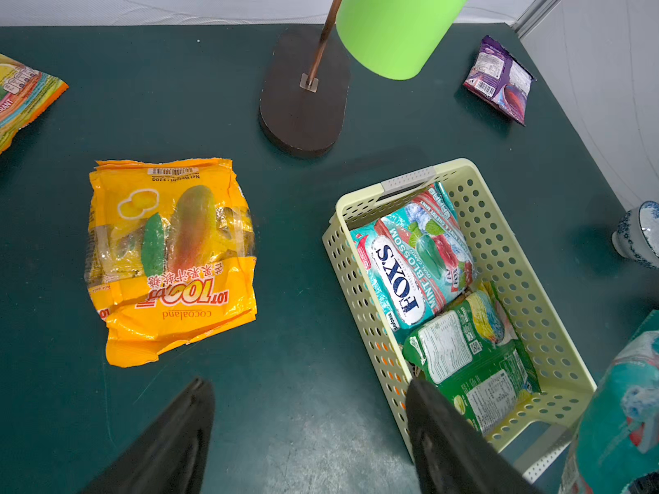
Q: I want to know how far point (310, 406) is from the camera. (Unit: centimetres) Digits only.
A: 29.7
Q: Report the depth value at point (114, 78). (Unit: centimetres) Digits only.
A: 31.7
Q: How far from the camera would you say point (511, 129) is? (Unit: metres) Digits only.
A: 0.544
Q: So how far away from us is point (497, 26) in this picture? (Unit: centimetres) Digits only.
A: 63.7
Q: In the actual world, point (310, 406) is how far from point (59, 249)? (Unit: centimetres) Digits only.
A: 29.4
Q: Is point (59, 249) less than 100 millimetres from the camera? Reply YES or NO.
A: NO
